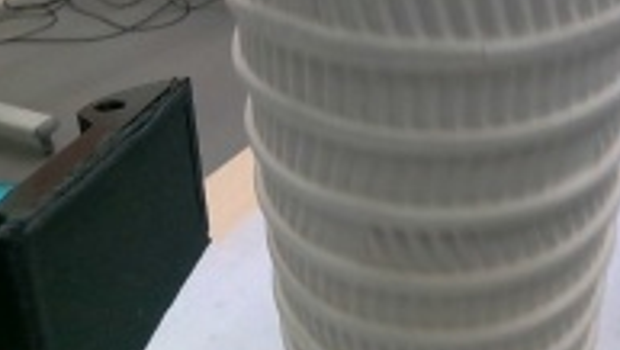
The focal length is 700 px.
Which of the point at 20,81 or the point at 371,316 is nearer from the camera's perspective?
the point at 371,316

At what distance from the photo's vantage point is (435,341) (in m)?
0.129

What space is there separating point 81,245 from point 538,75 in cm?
6.4

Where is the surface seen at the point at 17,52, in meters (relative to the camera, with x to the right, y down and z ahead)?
(-0.842, -0.366, 2.213)

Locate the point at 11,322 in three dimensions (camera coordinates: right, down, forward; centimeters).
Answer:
(-2.7, 1.3, 7.2)

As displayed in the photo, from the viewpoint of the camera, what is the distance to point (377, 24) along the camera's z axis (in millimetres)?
96

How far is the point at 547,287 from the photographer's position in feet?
0.413

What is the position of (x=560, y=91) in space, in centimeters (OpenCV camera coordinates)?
(3.8, -1.3, 10.2)

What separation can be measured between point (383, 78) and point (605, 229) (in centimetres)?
6.2

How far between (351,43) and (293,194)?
3.5cm

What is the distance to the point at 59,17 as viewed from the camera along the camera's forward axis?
241.2cm

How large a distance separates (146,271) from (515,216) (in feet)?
0.188

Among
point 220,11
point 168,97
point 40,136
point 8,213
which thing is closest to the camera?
point 8,213

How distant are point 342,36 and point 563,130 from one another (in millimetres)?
38

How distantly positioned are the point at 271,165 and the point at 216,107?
5.785ft

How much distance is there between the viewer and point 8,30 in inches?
92.35

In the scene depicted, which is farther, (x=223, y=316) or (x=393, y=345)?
(x=223, y=316)

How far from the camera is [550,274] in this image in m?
0.124

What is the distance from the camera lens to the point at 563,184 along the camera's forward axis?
0.371 feet

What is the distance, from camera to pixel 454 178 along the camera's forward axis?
108 mm

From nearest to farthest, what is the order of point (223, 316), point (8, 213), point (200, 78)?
point (8, 213) → point (223, 316) → point (200, 78)

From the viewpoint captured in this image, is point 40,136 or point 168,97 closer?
point 168,97

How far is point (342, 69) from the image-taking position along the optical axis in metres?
0.102
